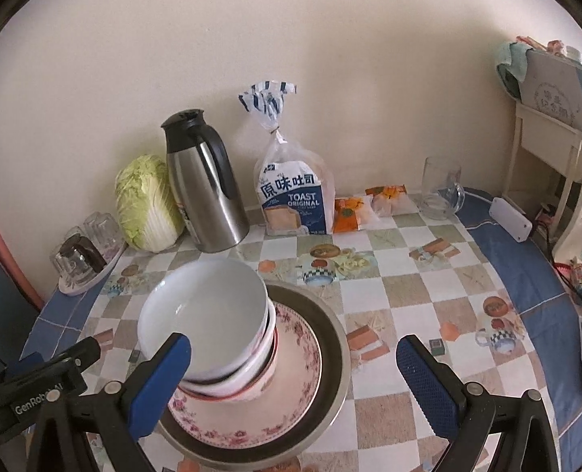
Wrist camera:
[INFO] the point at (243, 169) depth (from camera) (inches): 21.8
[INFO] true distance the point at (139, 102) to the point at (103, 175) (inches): 9.4
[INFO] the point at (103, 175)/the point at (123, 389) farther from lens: point at (103, 175)
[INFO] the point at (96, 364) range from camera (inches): 11.3
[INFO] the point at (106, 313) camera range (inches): 15.0
